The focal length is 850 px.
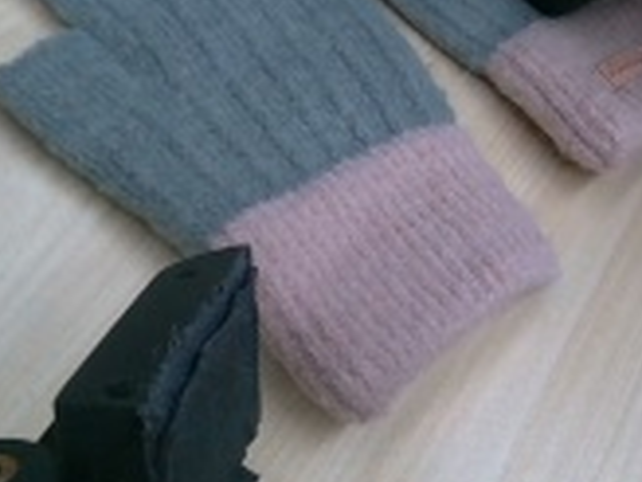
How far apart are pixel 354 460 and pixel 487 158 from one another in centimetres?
8.8

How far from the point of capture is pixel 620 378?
8.71 inches

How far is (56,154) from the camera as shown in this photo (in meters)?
0.206

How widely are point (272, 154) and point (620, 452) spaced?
0.116 m

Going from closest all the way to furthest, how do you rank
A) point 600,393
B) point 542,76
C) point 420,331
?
point 420,331 < point 600,393 < point 542,76

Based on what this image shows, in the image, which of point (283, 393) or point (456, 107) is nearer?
point (283, 393)

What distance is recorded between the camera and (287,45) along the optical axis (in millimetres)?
228

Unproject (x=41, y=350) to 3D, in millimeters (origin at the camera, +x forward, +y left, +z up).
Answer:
(183, 57, -23)

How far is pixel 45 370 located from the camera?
18.1 cm

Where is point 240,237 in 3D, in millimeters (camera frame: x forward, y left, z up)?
(188, 17, 1)

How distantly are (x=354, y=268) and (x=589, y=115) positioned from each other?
0.315 ft

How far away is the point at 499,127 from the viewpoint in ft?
0.825

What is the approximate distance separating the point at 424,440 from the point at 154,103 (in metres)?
0.101

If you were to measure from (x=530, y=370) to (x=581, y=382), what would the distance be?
0.050 ft

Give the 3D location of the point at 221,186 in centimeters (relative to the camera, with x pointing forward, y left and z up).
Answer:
(19.7, 2.2, 1.2)

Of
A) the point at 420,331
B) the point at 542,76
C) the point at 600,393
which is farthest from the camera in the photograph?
the point at 542,76

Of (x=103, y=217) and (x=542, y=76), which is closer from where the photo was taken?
(x=103, y=217)

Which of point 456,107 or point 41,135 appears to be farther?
point 456,107

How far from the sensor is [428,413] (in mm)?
200

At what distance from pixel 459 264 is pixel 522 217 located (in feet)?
0.092

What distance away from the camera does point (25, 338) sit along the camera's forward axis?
0.601 feet

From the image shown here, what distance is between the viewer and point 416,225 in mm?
204

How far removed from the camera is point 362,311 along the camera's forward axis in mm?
187
